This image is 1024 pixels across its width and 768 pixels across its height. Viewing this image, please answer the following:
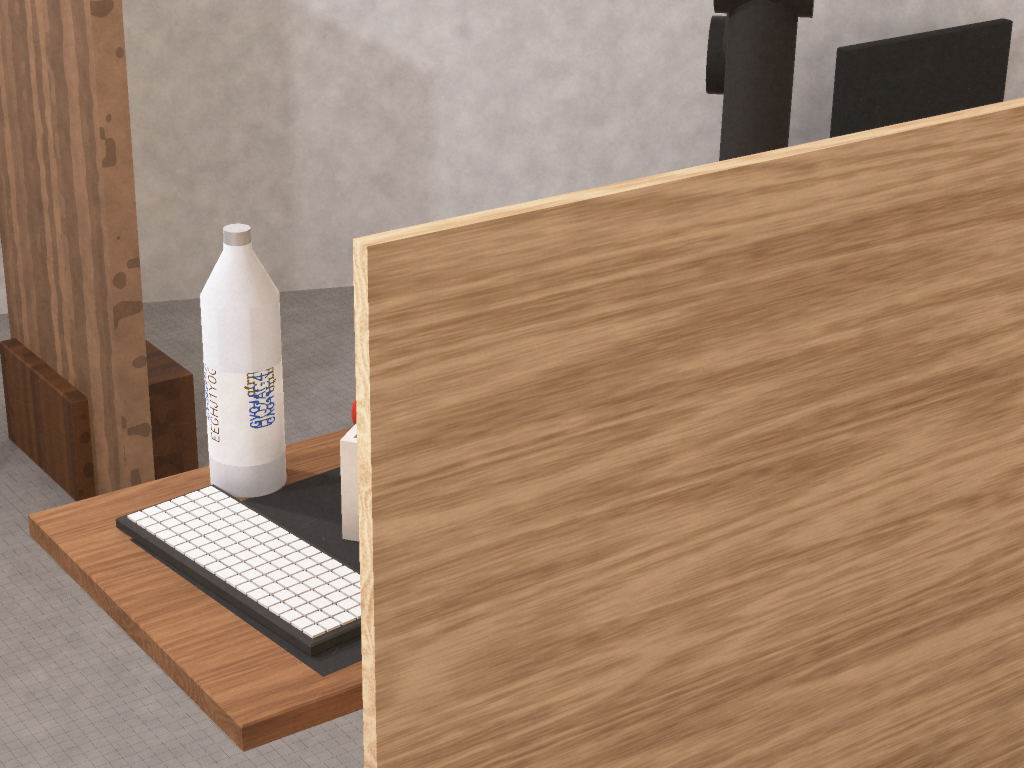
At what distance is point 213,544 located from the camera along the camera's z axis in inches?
81.48

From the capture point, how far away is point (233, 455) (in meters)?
2.188

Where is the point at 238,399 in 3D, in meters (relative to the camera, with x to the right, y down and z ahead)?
(-0.307, 0.017, 2.159)

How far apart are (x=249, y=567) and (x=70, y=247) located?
1960 millimetres

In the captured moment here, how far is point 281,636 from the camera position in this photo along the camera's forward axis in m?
1.927

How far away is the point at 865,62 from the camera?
497.4 centimetres

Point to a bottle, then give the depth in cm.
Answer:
[243, 371], 214.6 cm

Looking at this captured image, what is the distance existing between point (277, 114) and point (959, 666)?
3.341 metres

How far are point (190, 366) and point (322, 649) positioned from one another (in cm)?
287.9

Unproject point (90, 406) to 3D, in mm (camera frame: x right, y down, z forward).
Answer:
(-862, 46, 3938)

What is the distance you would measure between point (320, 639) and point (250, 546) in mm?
206

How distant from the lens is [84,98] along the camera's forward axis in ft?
11.809

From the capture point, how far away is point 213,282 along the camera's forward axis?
2128mm

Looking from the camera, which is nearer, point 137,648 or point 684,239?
point 684,239

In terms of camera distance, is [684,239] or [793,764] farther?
[793,764]

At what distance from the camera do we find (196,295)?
16.790ft

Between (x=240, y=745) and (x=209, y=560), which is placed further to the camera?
(x=209, y=560)

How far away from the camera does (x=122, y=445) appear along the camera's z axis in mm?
3838
